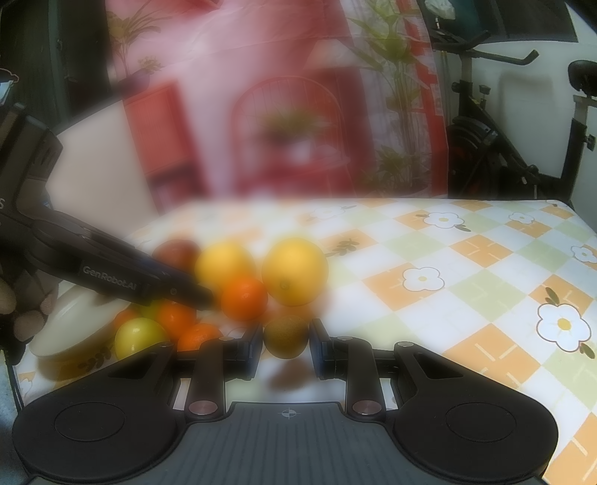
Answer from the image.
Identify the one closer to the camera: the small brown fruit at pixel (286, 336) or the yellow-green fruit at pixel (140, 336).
That's the small brown fruit.
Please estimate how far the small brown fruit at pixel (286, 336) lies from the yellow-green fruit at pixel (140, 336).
It comes to 4.8 in.
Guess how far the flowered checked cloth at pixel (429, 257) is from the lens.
Roughly 10.2 in.
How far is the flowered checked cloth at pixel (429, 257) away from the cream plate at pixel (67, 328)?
They're about 17.6 in apart.
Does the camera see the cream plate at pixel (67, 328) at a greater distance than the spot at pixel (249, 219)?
no
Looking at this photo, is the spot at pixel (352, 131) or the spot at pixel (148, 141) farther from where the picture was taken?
The farther one is the spot at pixel (352, 131).
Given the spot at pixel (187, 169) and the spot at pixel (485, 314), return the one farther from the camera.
It's the spot at pixel (187, 169).
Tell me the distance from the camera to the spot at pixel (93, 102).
That's 39.4 in.
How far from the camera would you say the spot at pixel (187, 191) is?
36.3 in, roughly.
